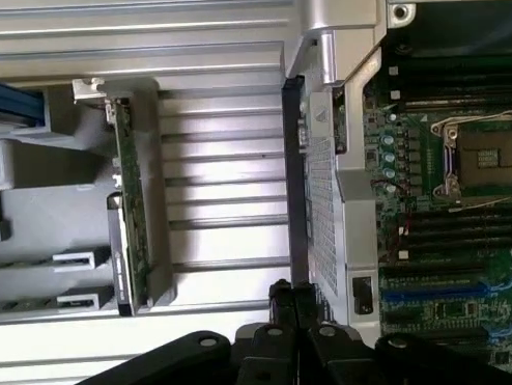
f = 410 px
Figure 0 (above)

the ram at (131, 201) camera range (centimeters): 30.6
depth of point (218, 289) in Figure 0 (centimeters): 38.0
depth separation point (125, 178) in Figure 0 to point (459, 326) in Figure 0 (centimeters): 7.2
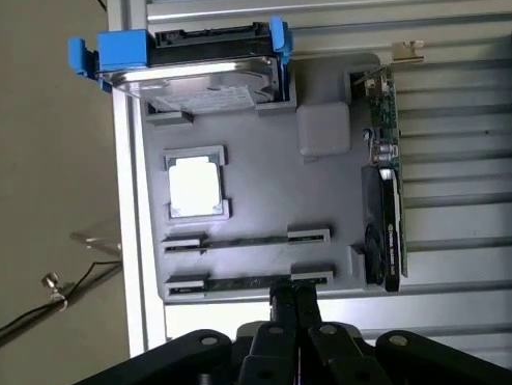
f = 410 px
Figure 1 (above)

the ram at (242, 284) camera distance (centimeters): 35.8
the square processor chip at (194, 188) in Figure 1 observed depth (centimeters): 35.2
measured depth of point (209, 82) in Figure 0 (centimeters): 37.0
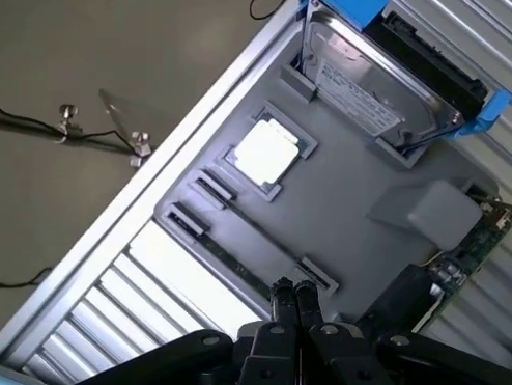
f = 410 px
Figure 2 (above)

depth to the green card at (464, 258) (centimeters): 26.8
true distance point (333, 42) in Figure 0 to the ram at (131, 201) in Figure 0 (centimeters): 18.5
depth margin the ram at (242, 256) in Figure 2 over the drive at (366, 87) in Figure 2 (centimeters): 10.8
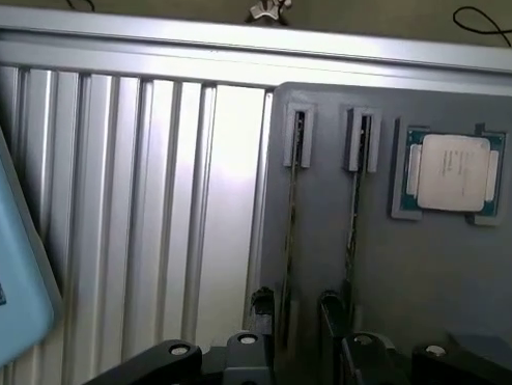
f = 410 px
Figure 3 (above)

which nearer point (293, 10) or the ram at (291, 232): ram at (291, 232)
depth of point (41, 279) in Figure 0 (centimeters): 36.4
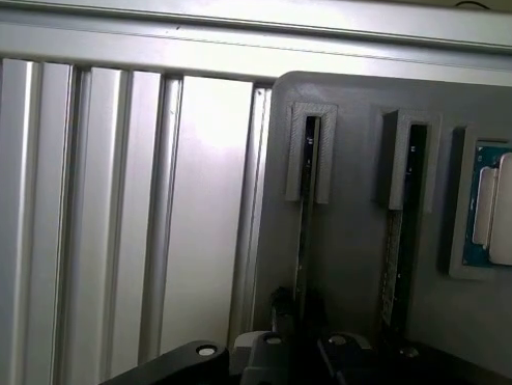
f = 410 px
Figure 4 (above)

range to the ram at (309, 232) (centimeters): 15.2
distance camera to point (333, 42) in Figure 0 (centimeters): 21.0
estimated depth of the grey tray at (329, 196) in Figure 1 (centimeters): 35.5
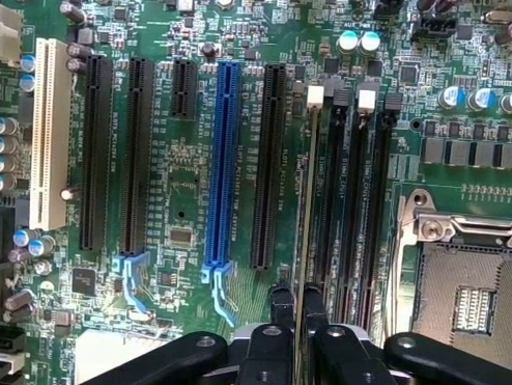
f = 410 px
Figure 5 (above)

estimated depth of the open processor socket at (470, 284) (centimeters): 17.8
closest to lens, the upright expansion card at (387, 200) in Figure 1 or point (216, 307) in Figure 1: upright expansion card at (387, 200) in Figure 1
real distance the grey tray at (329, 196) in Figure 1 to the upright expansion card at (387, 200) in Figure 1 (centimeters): 7.7
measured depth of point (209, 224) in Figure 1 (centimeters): 36.4
